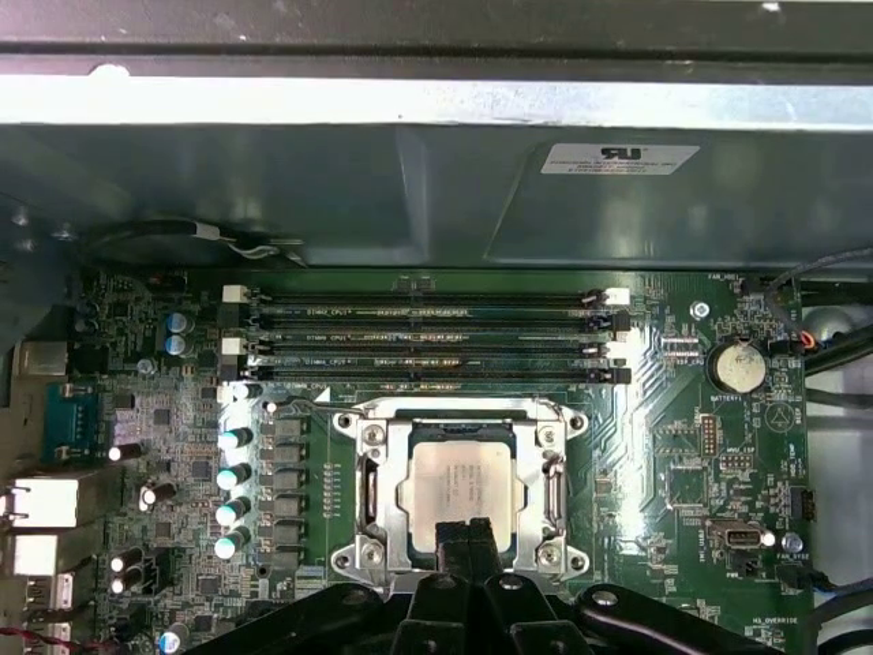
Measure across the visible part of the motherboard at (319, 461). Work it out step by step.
Physical span: about 30.5 cm
Opposite edges: (47, 462), (806, 460)
Span in the image = sqrt((806 - 47)^2 + (462 - 460)^2) = 759 px
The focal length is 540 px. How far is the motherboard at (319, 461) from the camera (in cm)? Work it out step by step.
Distance from the camera = focal length * physical span / span in the image = 540 * 30.5 / 759 = 21.7 cm
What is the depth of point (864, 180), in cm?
12.8
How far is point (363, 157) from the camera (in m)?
0.12
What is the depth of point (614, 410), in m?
0.22
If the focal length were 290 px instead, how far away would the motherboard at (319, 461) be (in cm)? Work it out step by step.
Distance from the camera = focal length * physical span / span in the image = 290 * 30.5 / 759 = 11.7 cm
